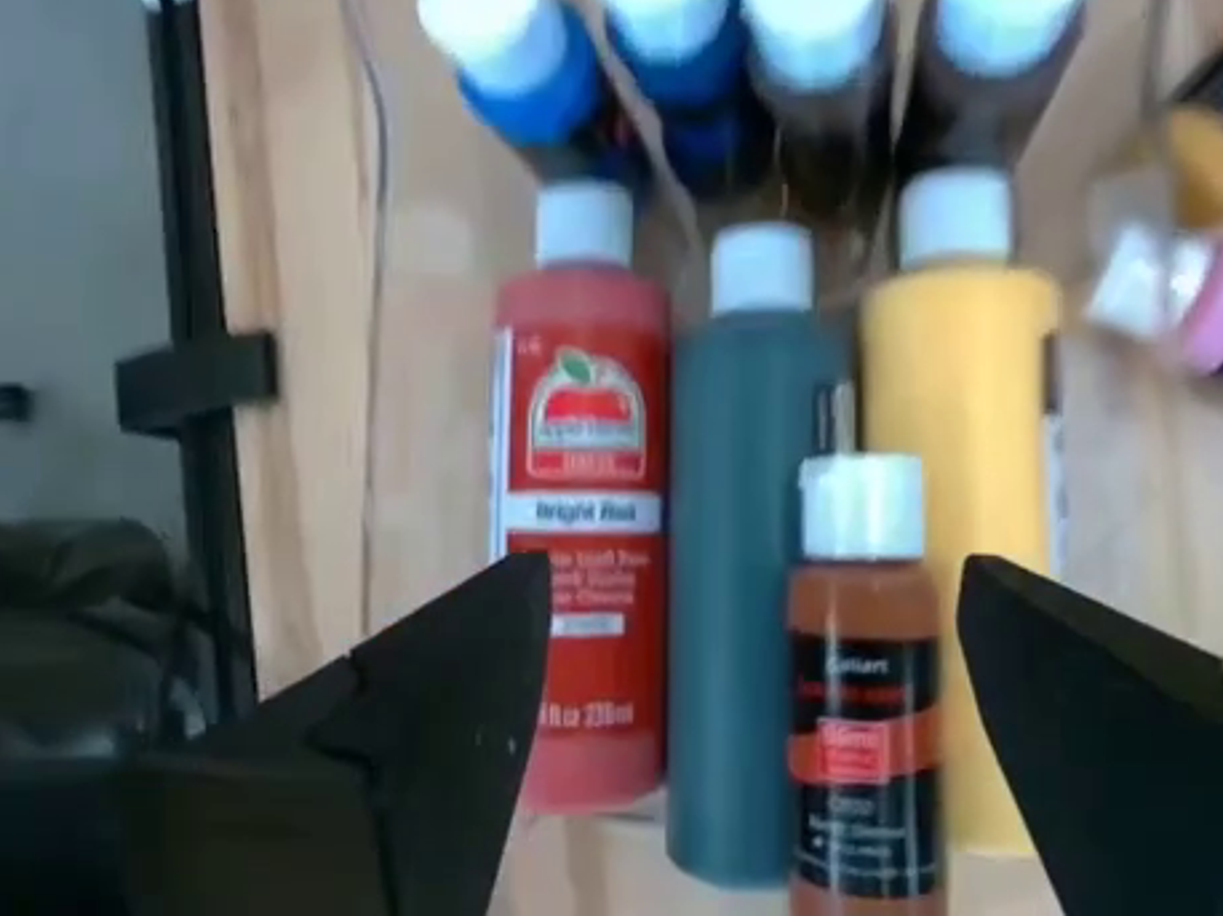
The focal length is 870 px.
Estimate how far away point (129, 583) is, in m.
0.293
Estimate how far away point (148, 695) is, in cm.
27.4
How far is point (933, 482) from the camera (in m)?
0.202
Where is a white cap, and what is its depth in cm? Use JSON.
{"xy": [863, 487], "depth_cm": 18.1}
